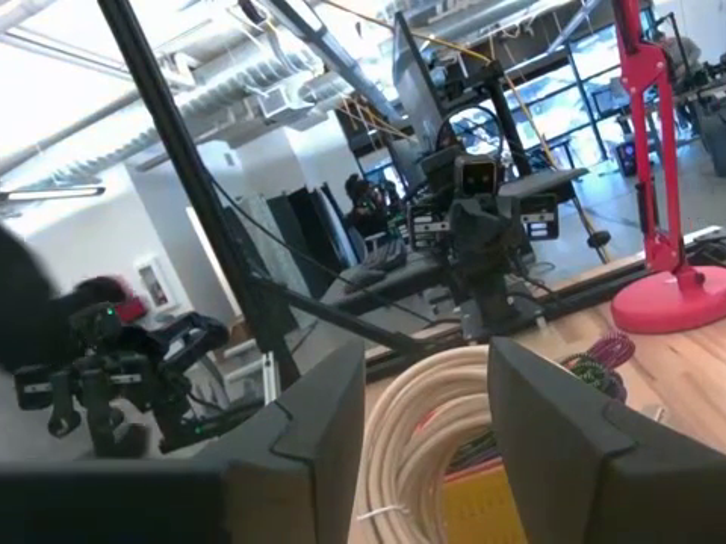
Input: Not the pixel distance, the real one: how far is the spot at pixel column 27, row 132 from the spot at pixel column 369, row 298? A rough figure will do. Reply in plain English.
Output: The Euclidean distance from the spot at pixel column 27, row 132 to the spot at pixel column 369, row 298 measures 4.74 meters.
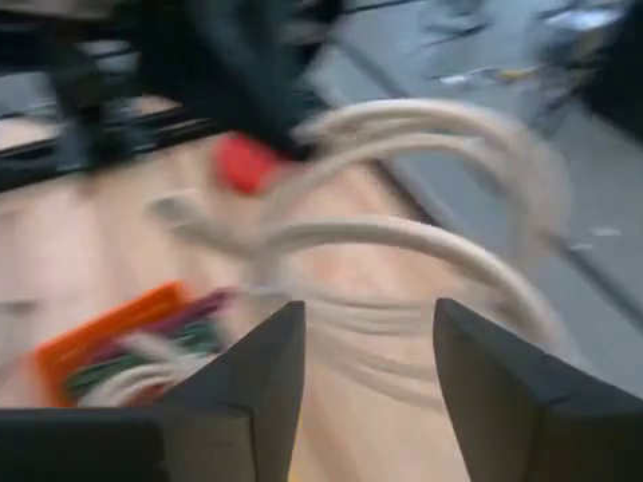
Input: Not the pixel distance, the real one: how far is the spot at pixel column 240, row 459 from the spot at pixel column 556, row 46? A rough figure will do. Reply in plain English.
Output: The Euclidean distance from the spot at pixel column 240, row 459 to the spot at pixel column 556, row 46 measures 3.29 meters.
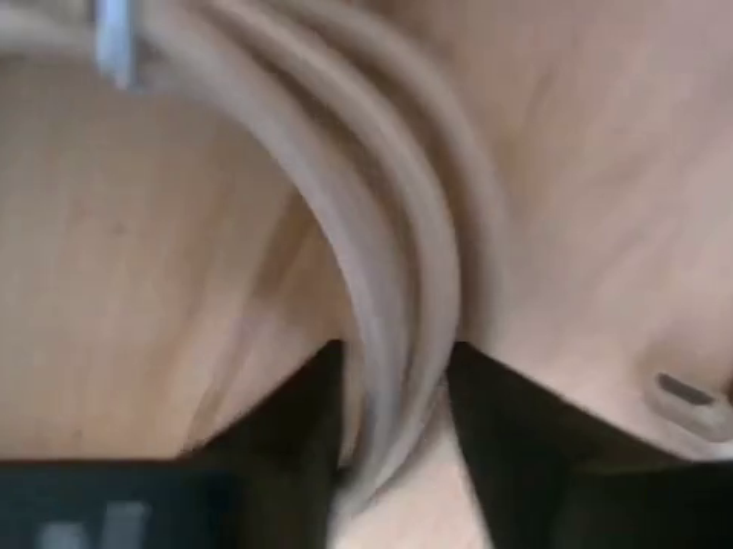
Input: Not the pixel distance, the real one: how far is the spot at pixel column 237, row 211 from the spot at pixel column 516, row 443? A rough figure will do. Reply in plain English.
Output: The Euclidean distance from the spot at pixel column 237, row 211 to the spot at pixel column 516, row 443 measures 0.06 meters.
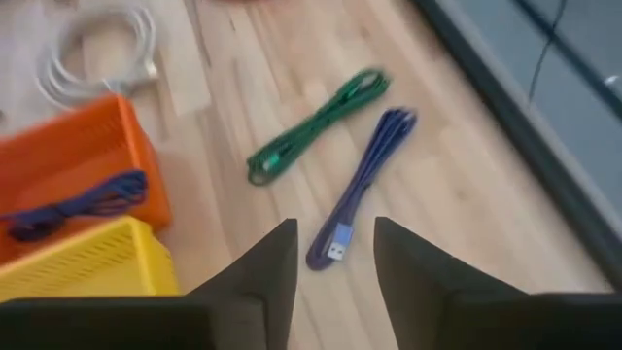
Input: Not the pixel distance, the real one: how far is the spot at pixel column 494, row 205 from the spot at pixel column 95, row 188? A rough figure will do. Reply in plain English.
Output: The Euclidean distance from the spot at pixel column 494, row 205 to the spot at pixel column 95, row 188 measures 0.33 meters.
